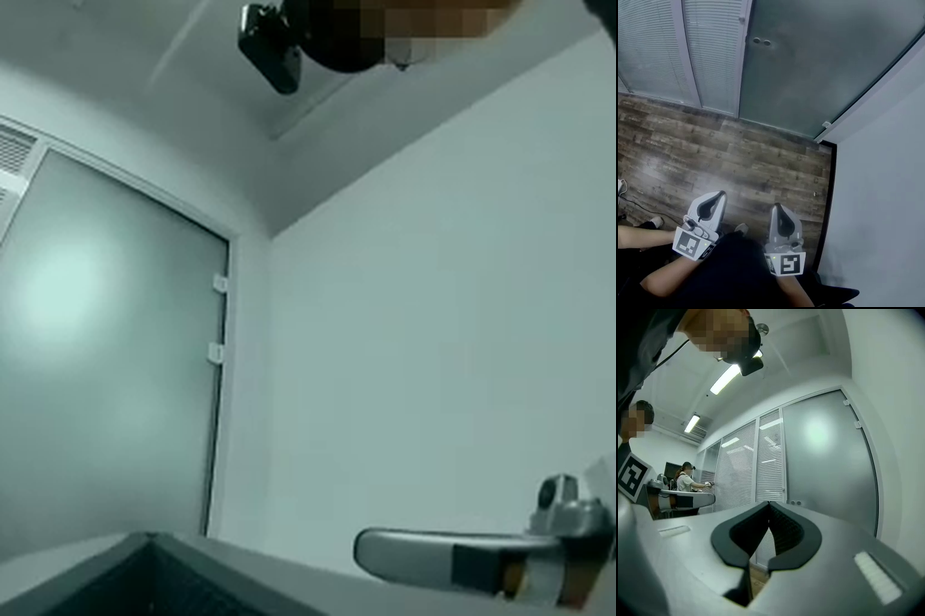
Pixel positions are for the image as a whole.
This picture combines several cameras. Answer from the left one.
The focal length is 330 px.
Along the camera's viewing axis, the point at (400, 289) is 1160 millimetres out.
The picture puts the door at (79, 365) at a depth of 732 millimetres.
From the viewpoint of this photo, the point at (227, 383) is 1106 millimetres away.
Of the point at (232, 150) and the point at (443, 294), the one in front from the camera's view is the point at (443, 294).
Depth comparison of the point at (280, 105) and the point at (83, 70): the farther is the point at (280, 105).
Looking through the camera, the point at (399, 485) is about 876 millimetres away.
